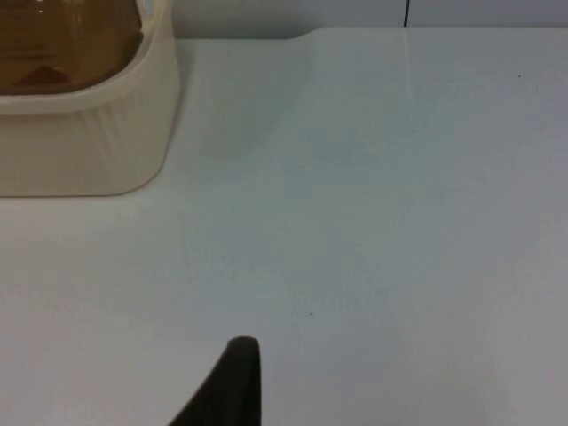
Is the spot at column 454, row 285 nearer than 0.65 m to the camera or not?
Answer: yes
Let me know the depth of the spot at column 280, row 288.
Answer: around 0.463 m
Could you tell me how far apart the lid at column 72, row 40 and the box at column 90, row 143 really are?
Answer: around 0.091 m
